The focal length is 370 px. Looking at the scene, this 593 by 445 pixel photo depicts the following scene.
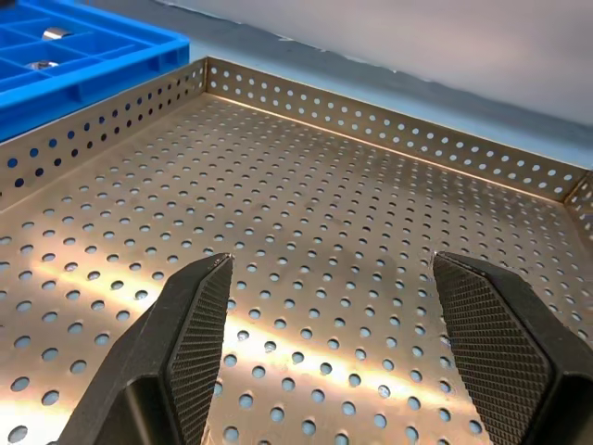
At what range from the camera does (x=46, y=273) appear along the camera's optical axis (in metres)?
0.21

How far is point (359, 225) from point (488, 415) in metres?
0.22

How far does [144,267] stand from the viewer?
0.738ft

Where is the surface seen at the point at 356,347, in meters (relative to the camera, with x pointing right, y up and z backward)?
(0.037, -0.072, -0.209)

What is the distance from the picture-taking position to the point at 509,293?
0.243ft

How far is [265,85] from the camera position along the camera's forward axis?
0.41 meters

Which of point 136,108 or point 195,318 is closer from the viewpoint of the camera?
point 195,318

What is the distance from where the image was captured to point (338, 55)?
64.1cm

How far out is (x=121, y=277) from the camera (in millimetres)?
216

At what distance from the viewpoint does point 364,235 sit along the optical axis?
11.35 inches

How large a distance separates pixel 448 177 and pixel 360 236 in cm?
16.5

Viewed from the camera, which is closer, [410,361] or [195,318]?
[195,318]

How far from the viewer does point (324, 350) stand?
7.99 inches

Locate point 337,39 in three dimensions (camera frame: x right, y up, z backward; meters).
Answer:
(0.079, 0.312, -0.626)

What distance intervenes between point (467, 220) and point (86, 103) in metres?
0.34

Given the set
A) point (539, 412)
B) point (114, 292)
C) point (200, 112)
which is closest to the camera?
point (539, 412)

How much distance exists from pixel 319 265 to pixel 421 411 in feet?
0.35

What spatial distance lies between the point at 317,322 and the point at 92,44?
412mm

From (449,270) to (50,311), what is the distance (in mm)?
196

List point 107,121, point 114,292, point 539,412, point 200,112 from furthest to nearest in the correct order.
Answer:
point 200,112
point 107,121
point 114,292
point 539,412

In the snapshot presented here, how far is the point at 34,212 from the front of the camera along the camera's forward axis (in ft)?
0.80

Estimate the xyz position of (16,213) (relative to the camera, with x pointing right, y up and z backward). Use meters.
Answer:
(-0.181, 0.005, -0.239)

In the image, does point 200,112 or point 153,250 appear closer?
point 153,250
